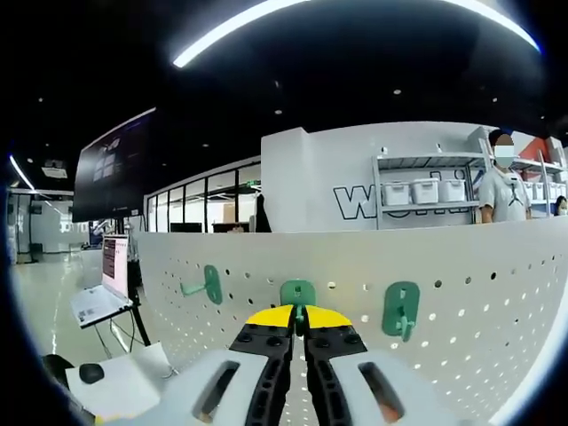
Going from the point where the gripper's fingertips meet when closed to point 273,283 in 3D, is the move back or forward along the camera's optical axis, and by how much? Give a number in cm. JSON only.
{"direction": "forward", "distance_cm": 2.1}

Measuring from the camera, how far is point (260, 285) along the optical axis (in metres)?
0.15

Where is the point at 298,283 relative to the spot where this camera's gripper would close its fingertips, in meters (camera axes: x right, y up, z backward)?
(-0.009, 0.008, -0.003)

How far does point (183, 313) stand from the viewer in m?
0.22

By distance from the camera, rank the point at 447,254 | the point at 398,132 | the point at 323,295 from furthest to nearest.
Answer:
the point at 398,132 > the point at 323,295 > the point at 447,254

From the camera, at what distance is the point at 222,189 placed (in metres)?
4.16

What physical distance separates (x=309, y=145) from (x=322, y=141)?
0.22 metres

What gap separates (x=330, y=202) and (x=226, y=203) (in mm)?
2524

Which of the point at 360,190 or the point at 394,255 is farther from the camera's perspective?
the point at 360,190

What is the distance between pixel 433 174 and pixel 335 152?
1.49 meters

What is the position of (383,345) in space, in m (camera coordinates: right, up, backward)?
(0.068, -0.098, -0.108)

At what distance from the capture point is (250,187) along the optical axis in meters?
3.89

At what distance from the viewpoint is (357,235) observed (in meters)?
0.12

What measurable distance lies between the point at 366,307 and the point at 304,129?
3.08 meters

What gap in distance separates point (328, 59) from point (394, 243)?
2.13 metres

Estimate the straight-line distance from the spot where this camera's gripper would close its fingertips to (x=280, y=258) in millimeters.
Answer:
37

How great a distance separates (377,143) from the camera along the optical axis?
2359 millimetres

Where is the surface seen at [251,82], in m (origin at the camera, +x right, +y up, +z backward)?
(-0.518, 1.618, -1.765)

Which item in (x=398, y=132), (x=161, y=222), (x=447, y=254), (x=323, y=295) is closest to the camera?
(x=447, y=254)

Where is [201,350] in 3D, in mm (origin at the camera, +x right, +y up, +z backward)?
(-142, -201, -207)

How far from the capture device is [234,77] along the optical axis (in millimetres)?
1650

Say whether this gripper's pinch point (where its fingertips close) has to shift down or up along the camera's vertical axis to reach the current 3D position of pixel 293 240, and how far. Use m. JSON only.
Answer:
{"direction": "up", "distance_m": 0.039}

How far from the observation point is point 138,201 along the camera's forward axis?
1.293 feet

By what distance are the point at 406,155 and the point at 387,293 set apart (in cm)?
216.7

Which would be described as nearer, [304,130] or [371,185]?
[371,185]

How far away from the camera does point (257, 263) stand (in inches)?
6.11

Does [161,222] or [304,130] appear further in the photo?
[161,222]
